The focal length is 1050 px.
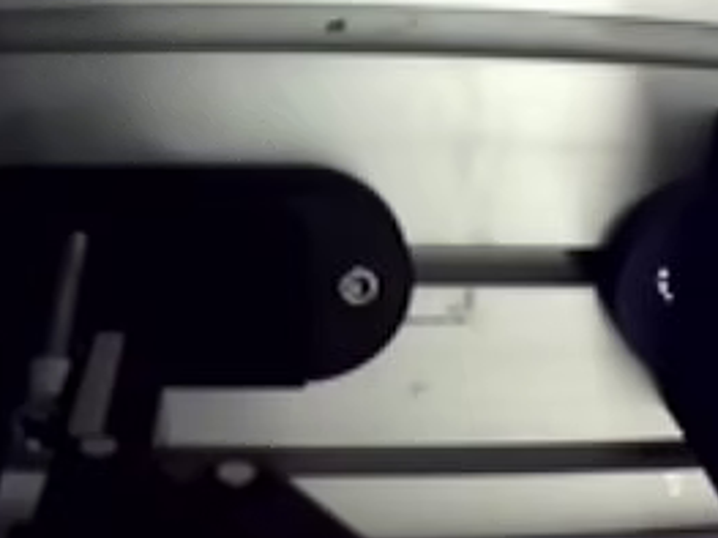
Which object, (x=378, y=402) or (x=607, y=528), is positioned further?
(x=607, y=528)

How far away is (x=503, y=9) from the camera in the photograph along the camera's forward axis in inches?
7.84

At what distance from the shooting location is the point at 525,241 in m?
0.220

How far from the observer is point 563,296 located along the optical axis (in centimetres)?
22.7

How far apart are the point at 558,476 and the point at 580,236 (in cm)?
6.3

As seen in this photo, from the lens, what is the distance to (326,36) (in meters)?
0.204

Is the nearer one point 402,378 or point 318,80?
point 318,80

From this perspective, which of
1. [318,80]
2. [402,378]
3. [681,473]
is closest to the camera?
[318,80]

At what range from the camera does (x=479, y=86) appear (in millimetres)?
206

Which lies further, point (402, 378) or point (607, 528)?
point (607, 528)

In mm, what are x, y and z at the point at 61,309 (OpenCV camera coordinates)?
(-53, 7, 182)

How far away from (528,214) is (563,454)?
0.067 metres

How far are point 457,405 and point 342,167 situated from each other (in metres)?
0.062

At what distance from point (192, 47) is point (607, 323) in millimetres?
108

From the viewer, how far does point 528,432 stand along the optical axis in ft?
0.789

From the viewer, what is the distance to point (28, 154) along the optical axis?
0.203m

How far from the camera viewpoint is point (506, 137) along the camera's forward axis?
0.211 metres

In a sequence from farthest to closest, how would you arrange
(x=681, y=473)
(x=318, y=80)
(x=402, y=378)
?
(x=681, y=473) → (x=402, y=378) → (x=318, y=80)

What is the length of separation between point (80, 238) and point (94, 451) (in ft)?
0.240

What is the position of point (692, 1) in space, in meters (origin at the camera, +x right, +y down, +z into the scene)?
(0.069, -0.054, 0.201)

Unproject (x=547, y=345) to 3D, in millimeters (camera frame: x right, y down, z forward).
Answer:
(42, 17, 232)

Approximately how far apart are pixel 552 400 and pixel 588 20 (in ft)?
0.282

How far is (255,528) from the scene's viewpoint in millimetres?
121
